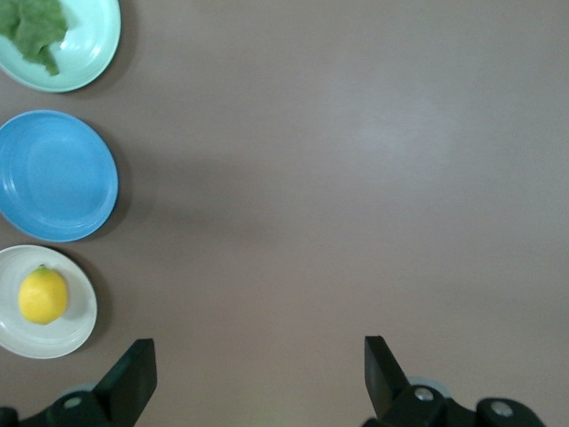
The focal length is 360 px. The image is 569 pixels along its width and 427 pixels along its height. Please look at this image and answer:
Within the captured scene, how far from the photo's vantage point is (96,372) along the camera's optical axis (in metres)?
0.630

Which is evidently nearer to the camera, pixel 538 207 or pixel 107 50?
pixel 107 50

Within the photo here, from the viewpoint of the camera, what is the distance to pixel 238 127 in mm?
536

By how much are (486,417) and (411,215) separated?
0.493m

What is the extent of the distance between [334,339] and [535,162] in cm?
42.5

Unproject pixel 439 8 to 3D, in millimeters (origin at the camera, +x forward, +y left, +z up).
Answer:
(495, -218, 289)

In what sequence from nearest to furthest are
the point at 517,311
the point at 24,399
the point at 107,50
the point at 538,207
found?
1. the point at 107,50
2. the point at 538,207
3. the point at 517,311
4. the point at 24,399

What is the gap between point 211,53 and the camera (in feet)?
1.687

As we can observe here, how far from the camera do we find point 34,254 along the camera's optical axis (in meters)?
0.570

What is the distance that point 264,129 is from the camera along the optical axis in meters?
0.536

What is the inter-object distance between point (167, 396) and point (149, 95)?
0.519 meters

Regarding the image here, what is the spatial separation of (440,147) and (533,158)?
14.6 cm

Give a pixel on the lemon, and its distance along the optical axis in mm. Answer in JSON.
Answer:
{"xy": [42, 294], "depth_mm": 533}

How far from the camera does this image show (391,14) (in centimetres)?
49.8

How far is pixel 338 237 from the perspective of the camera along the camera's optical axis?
1.872 ft

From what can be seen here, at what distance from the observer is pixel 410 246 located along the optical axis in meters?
0.571

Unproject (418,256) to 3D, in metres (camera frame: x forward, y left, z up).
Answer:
(0.575, -0.218, -0.070)

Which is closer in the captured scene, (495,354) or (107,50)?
(107,50)
